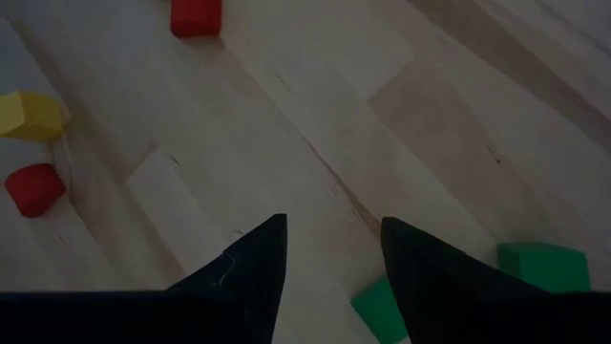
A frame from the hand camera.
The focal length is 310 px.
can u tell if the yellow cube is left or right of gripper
left
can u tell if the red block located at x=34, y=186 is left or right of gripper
left
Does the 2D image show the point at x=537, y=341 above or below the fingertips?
below
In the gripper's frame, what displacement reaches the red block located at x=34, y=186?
left: 9.1 inches, then down: 1.6 inches, then forward: 5.2 inches
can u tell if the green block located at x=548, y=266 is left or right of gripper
right
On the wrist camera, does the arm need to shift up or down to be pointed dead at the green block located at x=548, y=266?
down
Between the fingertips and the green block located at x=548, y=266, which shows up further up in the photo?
the fingertips
